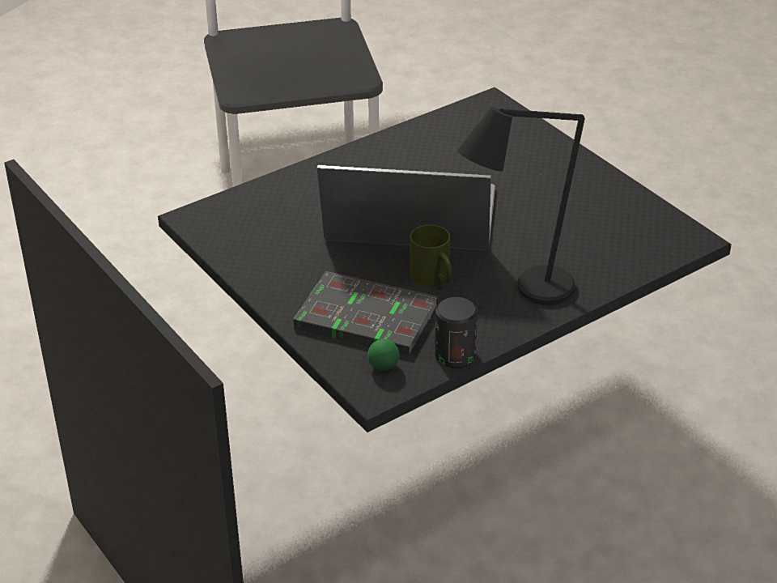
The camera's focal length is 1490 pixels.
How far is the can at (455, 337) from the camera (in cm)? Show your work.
Actual size ≈ 12.6 cm
Edge pixels: (455, 367), (456, 297)
Apparent size = √((456 - 455)² + (367 - 297)²) = 70 px
Depth = focal length × actual size / apparent size = 1490 × 12.6 / 70 = 268.2 cm
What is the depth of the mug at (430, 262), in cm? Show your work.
Actual size ≈ 12.0 cm
Edge pixels: (430, 224), (430, 286)
Apparent size = 286 - 224 = 62 px
Depth = focal length × actual size / apparent size = 1490 × 12.0 / 62 = 288.4 cm
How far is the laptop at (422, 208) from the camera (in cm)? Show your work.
Actual size ≈ 33.3 cm
Edge pixels: (321, 203), (492, 213)
Apparent size = √((492 - 321)² + (213 - 203)²) = 171 px
Depth = focal length × actual size / apparent size = 1490 × 33.3 / 171 = 290.2 cm
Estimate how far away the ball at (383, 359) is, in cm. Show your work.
Actual size ≈ 5.5 cm
Edge pixels: (383, 339), (383, 370)
Apparent size = 370 - 339 = 31 px
Depth = focal length × actual size / apparent size = 1490 × 5.5 / 31 = 264.4 cm
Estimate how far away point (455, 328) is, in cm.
262.4
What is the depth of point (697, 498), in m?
3.404
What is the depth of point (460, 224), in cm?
290.7
